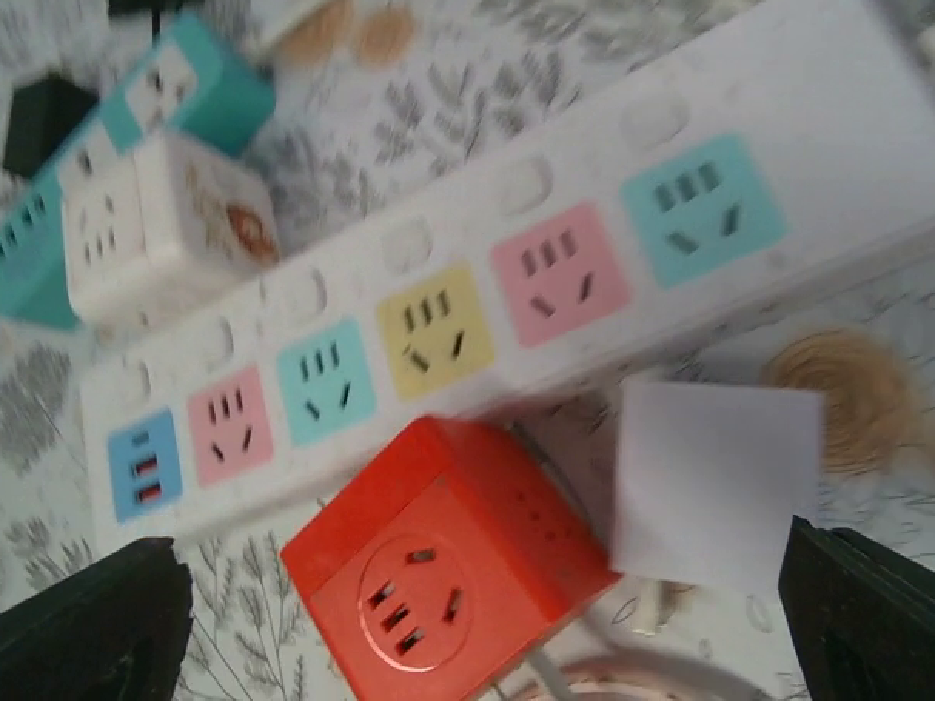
Am I right that the white power strip is wider than 100 mm? -> no
The white power strip, length end to end? Tell me briefly. -> I make the white power strip about 296 mm.
How far back from the lens is the red cube socket? Tell me briefly. -> It's 156 mm away.
